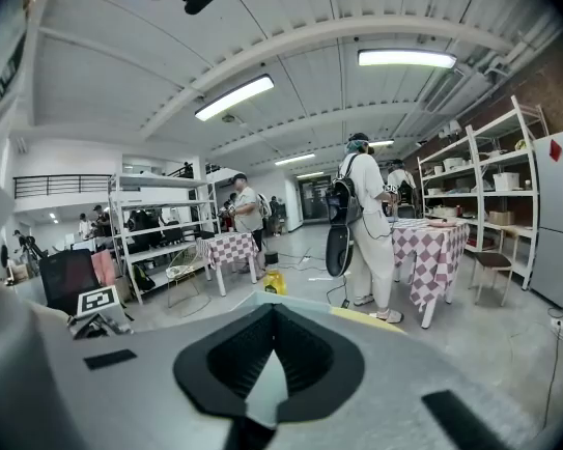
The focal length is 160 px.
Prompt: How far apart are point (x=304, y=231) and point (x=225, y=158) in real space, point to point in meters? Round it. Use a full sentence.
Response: The direct distance between point (x=304, y=231) and point (x=225, y=158) works out to 3.6 meters.

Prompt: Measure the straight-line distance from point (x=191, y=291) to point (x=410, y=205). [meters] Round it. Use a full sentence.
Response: Measured in 3D, the distance from point (x=191, y=291) to point (x=410, y=205) is 3.8 meters.

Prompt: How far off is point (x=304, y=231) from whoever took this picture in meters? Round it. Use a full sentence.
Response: The depth at point (x=304, y=231) is 5.6 meters.

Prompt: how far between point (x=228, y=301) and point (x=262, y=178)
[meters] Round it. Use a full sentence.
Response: The distance from point (x=228, y=301) to point (x=262, y=178) is 4.9 meters.

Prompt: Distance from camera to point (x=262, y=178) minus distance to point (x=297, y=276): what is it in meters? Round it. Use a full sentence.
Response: The extra depth of point (x=262, y=178) over point (x=297, y=276) is 3.4 meters.

